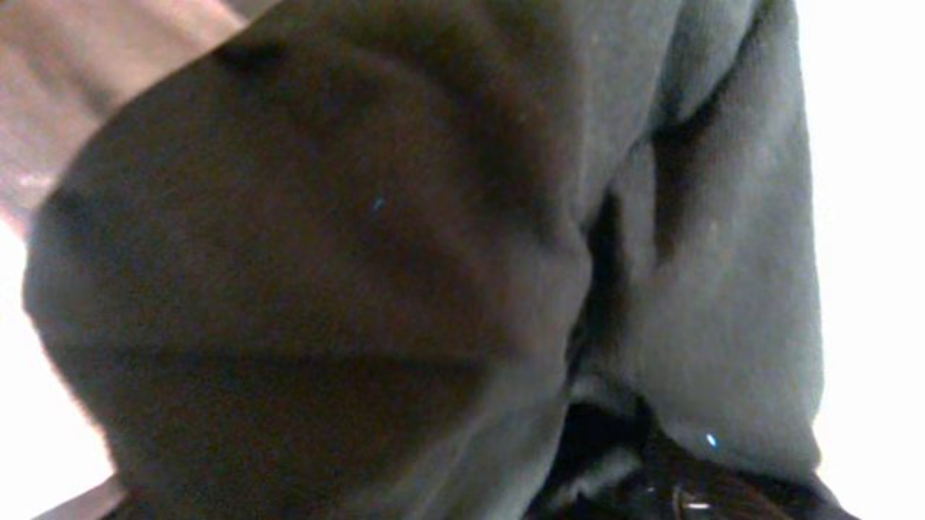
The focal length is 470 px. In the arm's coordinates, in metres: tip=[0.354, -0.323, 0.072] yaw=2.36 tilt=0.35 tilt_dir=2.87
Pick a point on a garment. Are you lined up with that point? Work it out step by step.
Garment: pixel (435, 224)
Where the gripper would land: (455, 418)
Offset right in the picture ≈ 0.002 m
Offset up in the picture ≈ 0.037 m
Picture right, in the arm's axes = (cos(yaw), sin(yaw)) = (cos(2.36), sin(2.36)) = (-0.710, 0.704)
Picture up, in the arm's axes = (-sin(yaw), cos(yaw)) = (-0.704, -0.710)
Move = offset right × picture right + offset up × picture up = 0.002 × (-0.710, 0.704) + 0.037 × (-0.704, -0.710) = (-0.027, -0.025) m
Target = tip + move = (0.354, -0.323) + (-0.027, -0.025) = (0.327, -0.348) m
Distance to move = √((-0.027)² + (-0.025)²) = 0.037 m
Lined up (within 0.02 m)? 0.037 ≥ 0.02, so no
